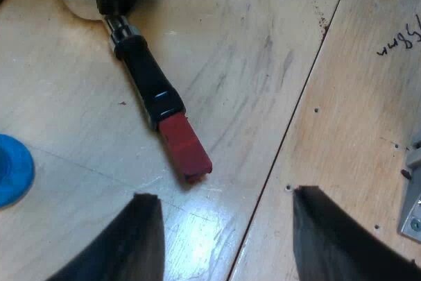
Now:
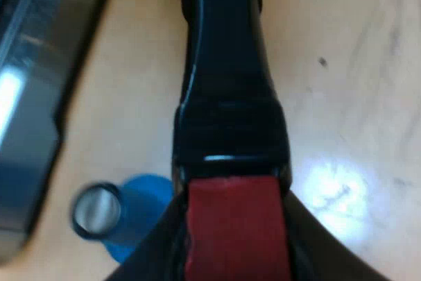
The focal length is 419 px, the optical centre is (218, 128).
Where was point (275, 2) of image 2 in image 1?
[145, 32]
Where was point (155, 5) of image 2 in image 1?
[49, 8]
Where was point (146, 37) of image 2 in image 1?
[34, 30]
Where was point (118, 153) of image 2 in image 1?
out of view
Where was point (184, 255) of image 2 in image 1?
on the gripper
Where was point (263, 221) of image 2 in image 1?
moved
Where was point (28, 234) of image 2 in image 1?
out of view
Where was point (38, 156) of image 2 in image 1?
out of view
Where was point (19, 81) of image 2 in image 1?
out of view
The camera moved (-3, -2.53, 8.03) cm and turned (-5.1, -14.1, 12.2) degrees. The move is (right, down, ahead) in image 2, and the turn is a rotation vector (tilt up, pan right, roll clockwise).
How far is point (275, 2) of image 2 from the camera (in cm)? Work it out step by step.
Same point in image 1: (145, 32)
Lens distortion: small
With the camera's turn undone = (145, 32) rotated by (5.1, 14.1, -12.2) degrees = (225, 1)
Shift in x = 225 − 275 = -50 px
Pixels from centre = 225 − 218 = 7 px
Depth = (focal length × move right − pixels from centre × move ahead) / shift = (419 × (-3) − 7 × 8.03) / (-50) = (-1257 − 56.21) / (-50) = -1313.21 / (-50) = 26.3 cm
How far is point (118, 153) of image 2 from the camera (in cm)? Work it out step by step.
Same point in image 1: out of view, so can't triangulate
Depth ≈ 25.6 cm
